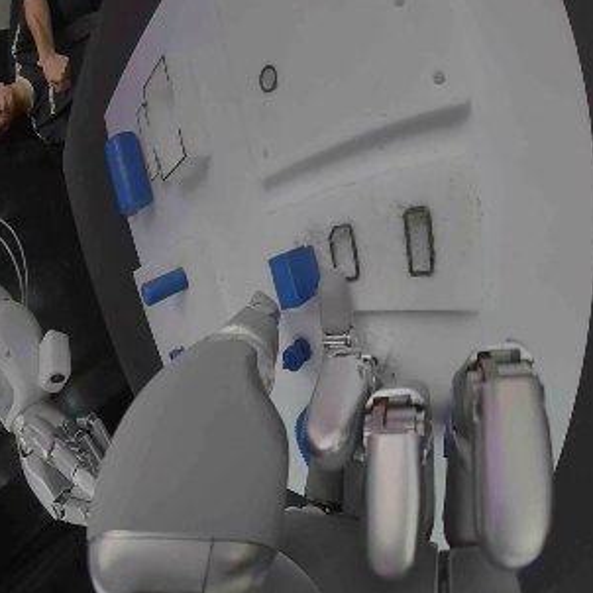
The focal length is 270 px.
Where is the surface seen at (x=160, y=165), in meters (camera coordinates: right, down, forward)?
(-0.107, -0.087, 0.190)

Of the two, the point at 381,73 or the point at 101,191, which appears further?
the point at 101,191

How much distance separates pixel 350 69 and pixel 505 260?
0.308 ft

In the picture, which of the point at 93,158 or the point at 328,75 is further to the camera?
the point at 93,158

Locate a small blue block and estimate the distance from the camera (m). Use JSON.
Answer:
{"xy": [293, 271], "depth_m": 0.122}

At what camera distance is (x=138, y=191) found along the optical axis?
8.79 inches

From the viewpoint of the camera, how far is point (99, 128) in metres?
0.310

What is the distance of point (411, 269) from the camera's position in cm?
11.4

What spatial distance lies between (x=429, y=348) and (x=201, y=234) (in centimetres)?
18.0

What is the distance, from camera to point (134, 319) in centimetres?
39.1

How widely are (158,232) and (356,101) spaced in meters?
0.223

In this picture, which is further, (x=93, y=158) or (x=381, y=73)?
(x=93, y=158)

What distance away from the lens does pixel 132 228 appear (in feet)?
0.952

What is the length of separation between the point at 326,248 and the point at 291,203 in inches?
1.10

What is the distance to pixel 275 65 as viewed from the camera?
12.5 cm

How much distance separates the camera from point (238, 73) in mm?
139

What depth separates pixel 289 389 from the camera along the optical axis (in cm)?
19.9

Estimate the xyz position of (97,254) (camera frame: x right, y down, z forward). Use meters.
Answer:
(-0.396, -0.085, 0.446)
